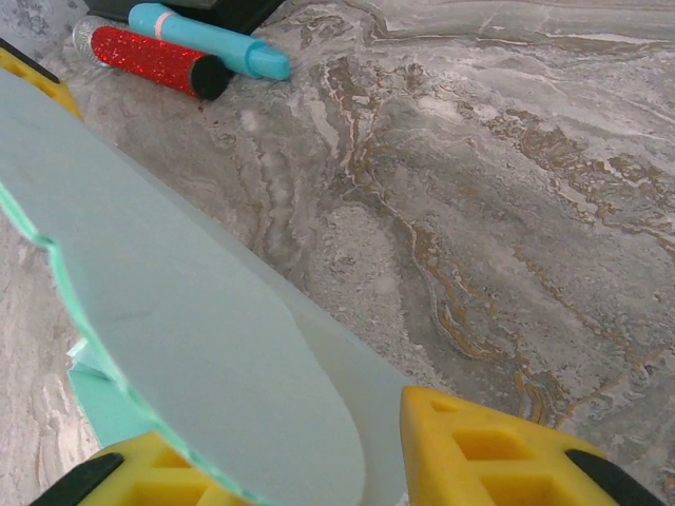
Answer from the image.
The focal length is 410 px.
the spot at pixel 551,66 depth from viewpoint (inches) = 10.6
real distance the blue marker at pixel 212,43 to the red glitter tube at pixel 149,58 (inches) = 2.7
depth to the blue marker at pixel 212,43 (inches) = 14.5
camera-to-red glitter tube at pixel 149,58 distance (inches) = 15.2
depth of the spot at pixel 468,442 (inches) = 2.8
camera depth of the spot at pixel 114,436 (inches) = 8.4
